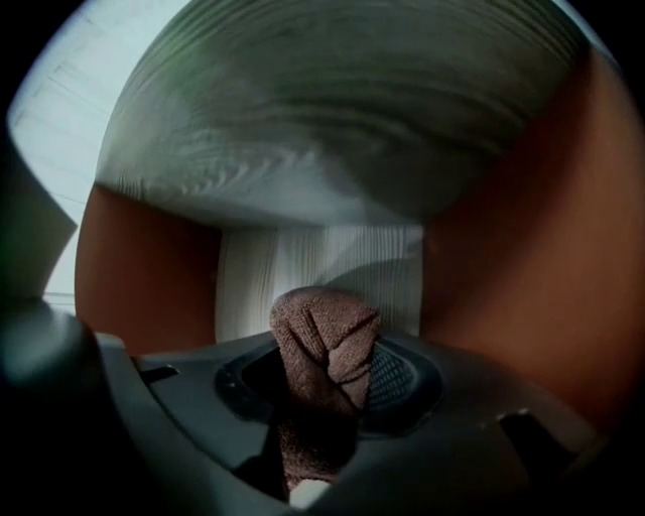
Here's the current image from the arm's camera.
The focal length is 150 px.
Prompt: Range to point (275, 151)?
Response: About 5.1 centimeters.

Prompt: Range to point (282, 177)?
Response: About 6.7 centimeters.

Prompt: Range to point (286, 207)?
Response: About 9.6 centimeters.

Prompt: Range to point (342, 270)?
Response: About 12.0 centimeters.

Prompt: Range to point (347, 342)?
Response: About 6.9 centimeters.

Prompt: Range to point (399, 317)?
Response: About 10.5 centimeters.

